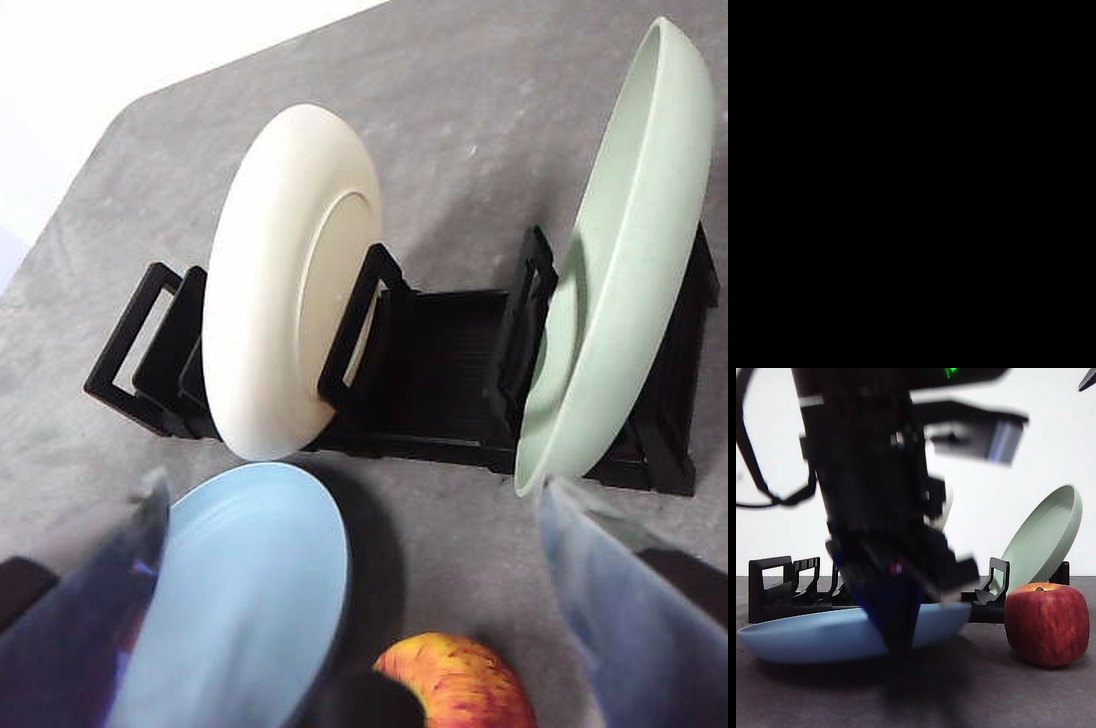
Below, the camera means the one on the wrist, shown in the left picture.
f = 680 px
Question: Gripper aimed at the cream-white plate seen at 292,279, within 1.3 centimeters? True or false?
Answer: false

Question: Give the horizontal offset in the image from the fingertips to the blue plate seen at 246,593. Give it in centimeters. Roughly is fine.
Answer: Estimate: 7 centimeters to the left.

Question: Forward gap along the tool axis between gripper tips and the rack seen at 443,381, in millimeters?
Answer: 276 millimeters more.

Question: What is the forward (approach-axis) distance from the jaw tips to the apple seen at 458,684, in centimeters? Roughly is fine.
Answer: About 9 centimeters.

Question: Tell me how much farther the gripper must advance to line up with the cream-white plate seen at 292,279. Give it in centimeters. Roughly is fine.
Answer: The cream-white plate seen at 292,279: 19 centimeters.

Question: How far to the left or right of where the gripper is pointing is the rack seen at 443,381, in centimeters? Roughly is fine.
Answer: Roughly 6 centimeters to the right for the rack seen at 443,381.

